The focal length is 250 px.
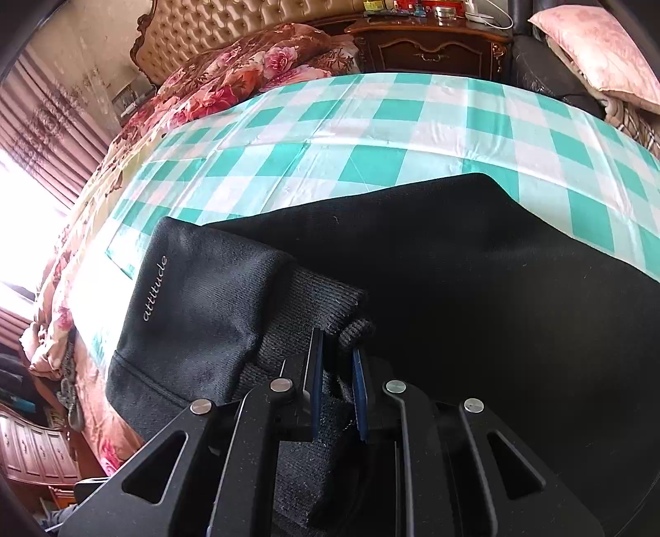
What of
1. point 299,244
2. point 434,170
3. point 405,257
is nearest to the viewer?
point 405,257

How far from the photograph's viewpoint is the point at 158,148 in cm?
52.7

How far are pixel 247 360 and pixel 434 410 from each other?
0.111 meters

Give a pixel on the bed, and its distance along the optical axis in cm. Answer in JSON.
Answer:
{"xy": [371, 136], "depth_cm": 25.3}

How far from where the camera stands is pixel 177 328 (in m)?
0.177

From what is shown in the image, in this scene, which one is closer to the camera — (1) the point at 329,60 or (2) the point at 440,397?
(2) the point at 440,397

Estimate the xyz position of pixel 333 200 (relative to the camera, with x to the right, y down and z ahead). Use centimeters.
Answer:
(0.1, -5.7, 18.7)

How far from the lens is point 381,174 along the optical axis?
0.225 metres

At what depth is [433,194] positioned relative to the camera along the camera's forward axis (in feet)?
0.521

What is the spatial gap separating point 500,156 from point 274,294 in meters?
0.245

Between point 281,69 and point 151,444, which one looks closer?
point 151,444

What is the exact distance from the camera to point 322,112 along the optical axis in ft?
1.012

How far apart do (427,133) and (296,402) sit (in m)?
0.277

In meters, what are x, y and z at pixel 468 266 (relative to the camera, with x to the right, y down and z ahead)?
(0.083, -0.005, 0.139)

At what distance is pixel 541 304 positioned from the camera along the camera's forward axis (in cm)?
10.9

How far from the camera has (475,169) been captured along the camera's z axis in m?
0.195

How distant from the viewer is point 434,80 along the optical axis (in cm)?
27.9

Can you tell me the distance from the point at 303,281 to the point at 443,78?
15.21 inches

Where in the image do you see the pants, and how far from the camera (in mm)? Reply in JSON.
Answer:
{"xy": [474, 289], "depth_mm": 133}
